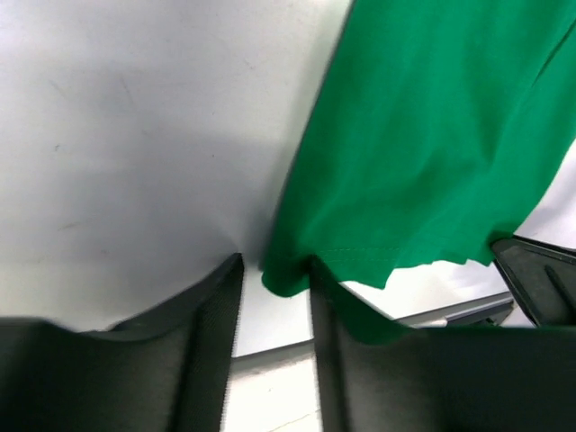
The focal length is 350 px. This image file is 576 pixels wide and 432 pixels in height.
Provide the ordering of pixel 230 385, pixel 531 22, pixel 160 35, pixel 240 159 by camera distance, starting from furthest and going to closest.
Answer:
pixel 230 385 > pixel 531 22 > pixel 240 159 > pixel 160 35

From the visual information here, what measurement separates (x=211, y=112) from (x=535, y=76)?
16.4 cm

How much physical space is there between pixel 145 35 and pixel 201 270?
0.281ft

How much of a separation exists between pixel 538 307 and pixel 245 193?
0.222m

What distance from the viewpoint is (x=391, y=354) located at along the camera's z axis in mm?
40

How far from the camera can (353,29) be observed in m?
0.110

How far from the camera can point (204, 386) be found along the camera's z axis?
0.086 meters

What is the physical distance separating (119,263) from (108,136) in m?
0.046

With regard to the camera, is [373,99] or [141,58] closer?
[141,58]

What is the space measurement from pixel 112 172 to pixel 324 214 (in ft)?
0.282

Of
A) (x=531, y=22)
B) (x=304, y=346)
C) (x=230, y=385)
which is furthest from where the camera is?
(x=304, y=346)

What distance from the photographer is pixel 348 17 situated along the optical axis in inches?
4.28

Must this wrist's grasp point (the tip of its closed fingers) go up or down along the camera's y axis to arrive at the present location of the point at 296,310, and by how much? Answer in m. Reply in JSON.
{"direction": "down", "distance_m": 0.034}

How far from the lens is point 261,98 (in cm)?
11.1

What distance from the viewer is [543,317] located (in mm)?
231

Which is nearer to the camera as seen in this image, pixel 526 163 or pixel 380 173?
pixel 380 173

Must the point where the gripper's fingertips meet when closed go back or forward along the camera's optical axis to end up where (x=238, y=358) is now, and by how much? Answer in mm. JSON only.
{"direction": "forward", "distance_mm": 44}

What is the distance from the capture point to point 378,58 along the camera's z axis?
0.120 meters

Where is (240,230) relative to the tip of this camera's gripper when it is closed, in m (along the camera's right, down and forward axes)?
(-0.012, -0.013, -0.010)

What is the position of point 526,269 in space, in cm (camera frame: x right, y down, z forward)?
(16.5, 3.5, 24.1)

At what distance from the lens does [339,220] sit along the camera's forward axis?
164 millimetres

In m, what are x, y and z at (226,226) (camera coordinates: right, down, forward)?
(-0.023, 0.003, 0.134)

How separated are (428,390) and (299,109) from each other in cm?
10.4

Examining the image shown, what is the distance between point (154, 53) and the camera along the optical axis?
88 millimetres

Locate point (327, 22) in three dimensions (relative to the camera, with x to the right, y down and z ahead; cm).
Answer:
(1.2, -6.0, 10.7)

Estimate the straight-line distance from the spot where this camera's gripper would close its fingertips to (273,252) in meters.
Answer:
0.004
